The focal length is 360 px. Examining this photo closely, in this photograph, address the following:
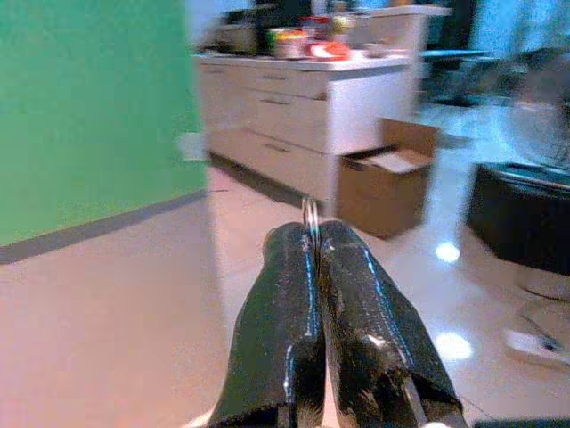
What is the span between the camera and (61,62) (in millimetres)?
410

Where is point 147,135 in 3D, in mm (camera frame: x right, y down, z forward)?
(-188, -109, 491)

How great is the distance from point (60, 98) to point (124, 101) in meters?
0.072

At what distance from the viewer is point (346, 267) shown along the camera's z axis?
0.232 ft

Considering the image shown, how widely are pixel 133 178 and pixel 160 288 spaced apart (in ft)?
0.636

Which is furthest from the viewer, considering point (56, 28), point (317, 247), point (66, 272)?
point (66, 272)

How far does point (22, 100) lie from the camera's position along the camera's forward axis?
1.319 ft

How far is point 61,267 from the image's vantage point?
19.17 inches

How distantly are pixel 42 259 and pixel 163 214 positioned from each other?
167mm

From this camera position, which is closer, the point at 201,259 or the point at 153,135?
the point at 153,135

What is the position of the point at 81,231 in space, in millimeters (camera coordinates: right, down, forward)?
(-277, 24, 486)

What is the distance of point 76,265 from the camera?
498 millimetres

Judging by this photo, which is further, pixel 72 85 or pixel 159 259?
pixel 159 259

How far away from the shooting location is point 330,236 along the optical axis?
0.083 m

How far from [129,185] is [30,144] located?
0.409 ft

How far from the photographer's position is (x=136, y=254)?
54.3 cm

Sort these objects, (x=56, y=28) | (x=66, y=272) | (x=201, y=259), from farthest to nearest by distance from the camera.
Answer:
(x=201, y=259) → (x=66, y=272) → (x=56, y=28)

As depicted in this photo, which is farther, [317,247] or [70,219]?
[70,219]

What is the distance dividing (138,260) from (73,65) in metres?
0.282

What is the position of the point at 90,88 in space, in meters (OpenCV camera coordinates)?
(-0.238, -0.155, 0.436)

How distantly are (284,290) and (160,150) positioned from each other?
0.489m

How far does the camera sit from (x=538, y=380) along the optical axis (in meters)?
0.837

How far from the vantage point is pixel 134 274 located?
0.551 m
